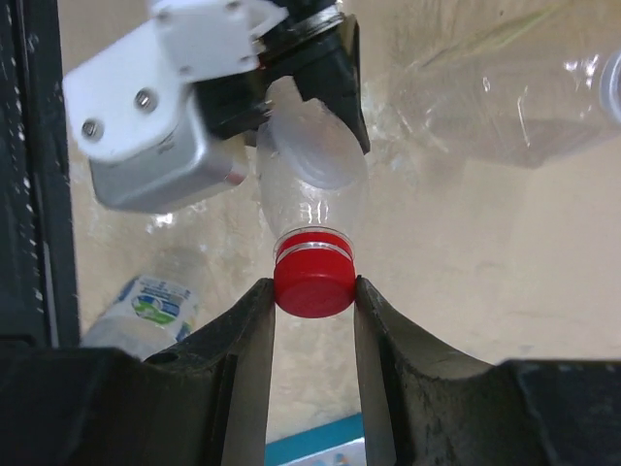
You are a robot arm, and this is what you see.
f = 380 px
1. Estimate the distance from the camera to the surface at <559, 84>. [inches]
7.4 in
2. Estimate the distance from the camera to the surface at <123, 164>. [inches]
4.3 in
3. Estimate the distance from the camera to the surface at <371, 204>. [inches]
15.6 in
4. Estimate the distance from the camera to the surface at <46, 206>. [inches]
14.1 in
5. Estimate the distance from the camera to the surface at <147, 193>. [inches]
4.3 in
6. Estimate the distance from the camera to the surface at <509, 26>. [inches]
9.1 in
